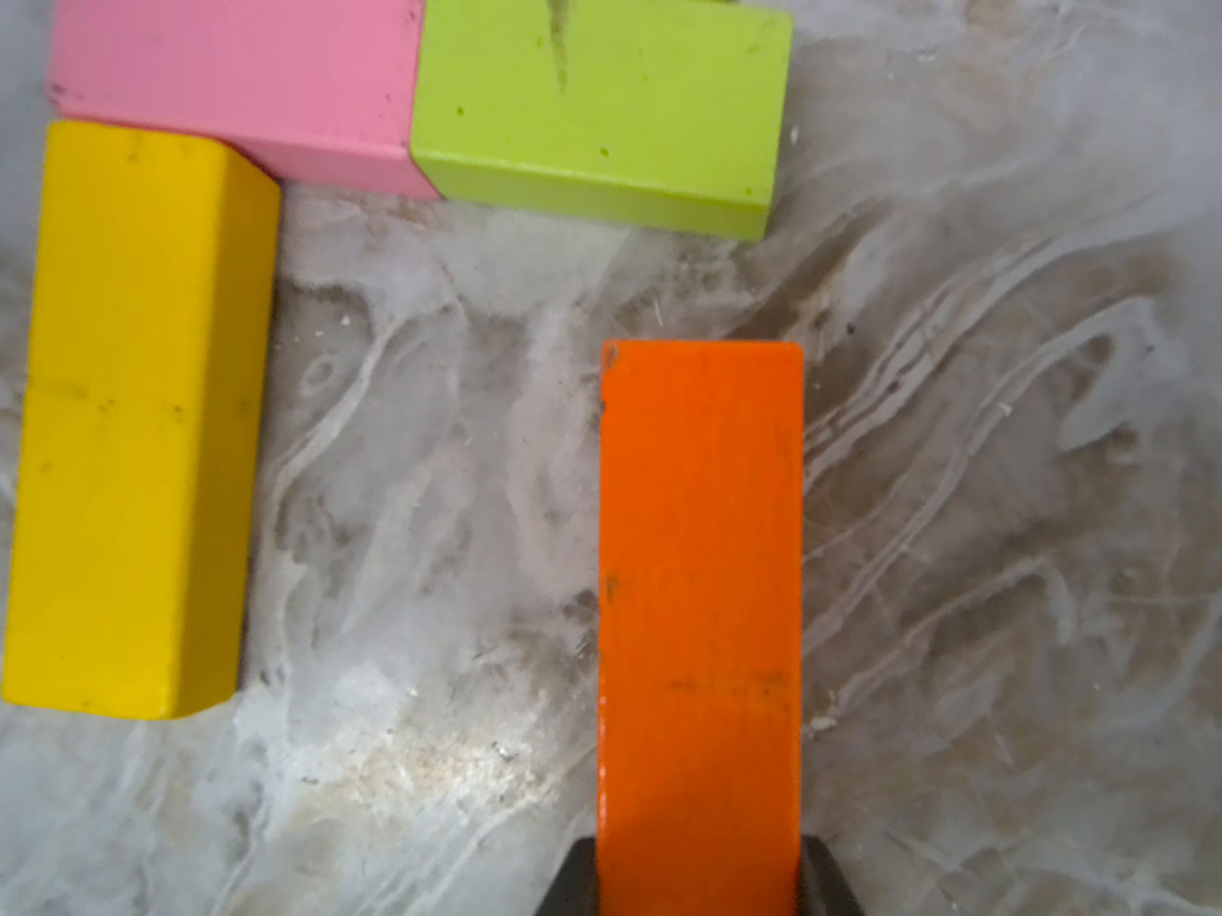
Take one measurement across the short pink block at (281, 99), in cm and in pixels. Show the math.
True size ≈ 5.9 cm
Edge pixels: (51, 99), (413, 99)
Size in pixels = 413 - 51 = 362 px
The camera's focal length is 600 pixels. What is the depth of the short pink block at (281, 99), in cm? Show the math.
Depth = focal length × true size / size in pixels = 600 × 5.9 / 362 = 9.8 cm
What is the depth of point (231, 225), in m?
0.100
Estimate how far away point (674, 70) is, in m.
0.096
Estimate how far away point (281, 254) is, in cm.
11.2
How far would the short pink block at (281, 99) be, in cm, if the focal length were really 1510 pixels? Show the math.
Depth = focal length × true size / size in pixels = 1510 × 5.9 / 362 = 24.6 cm
